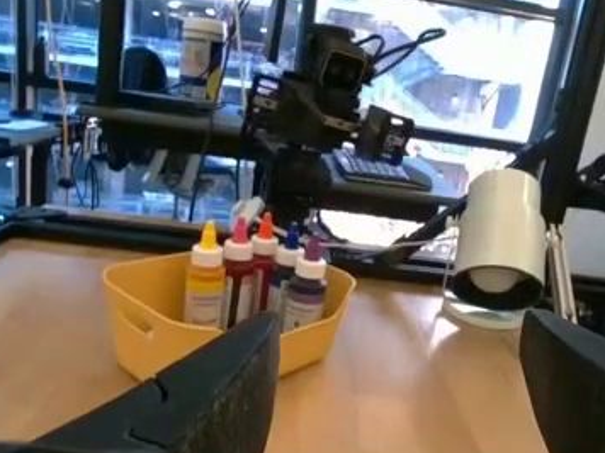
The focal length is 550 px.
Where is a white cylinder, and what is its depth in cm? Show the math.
Position in the image: (498, 275)
Edges: (494, 307), (512, 170)
Apparent span = √((512 − 494)² + (307 − 170)²) = 138 px
Physical span ≈ 16.6 cm
Depth = focal length × physical span ÷ apparent span = 550 × 16.6 ÷ 138 = 66.2 cm
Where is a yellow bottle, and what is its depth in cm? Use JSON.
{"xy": [204, 284], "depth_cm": 48.3}
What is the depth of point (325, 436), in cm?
41.2
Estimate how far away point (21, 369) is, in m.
0.436
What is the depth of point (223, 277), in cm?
49.6
